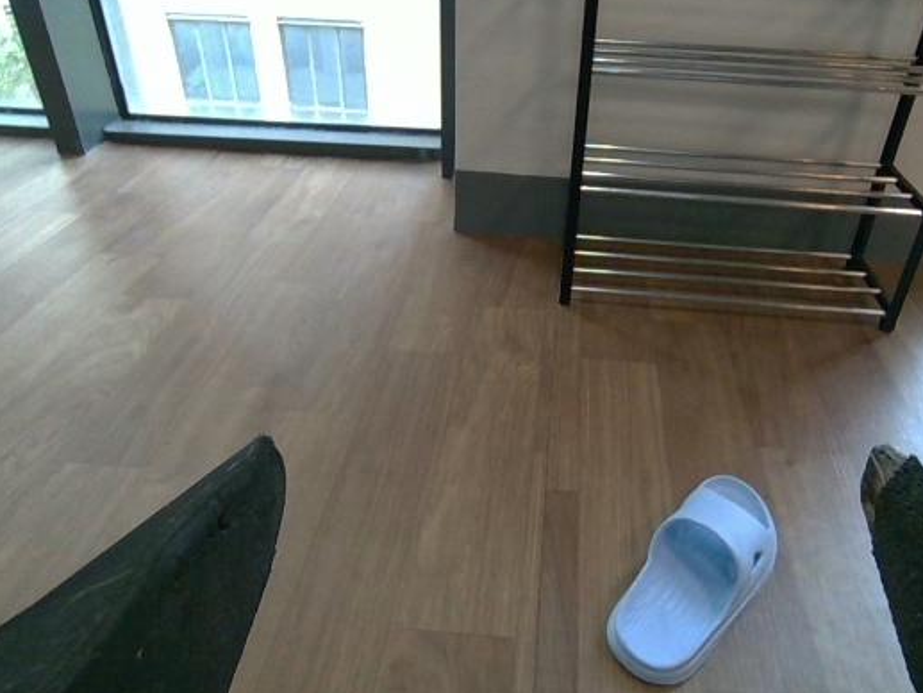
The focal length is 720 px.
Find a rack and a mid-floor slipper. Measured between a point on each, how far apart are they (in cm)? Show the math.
Rack: pixel (604, 267), depth ≈ 120.4 cm
Mid-floor slipper: pixel (711, 556), depth ≈ 65.3 cm
Gap in the image plane ≈ 30.0 cm
Depth gap = 120.4 - 65.3 = 55.1 cm
Distance = √(gap in the image plane² + depth gap²) = √(30.0² + 55.1²) = 62.7 cm
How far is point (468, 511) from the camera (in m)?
0.749
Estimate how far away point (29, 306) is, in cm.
108.3
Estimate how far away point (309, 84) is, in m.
1.739
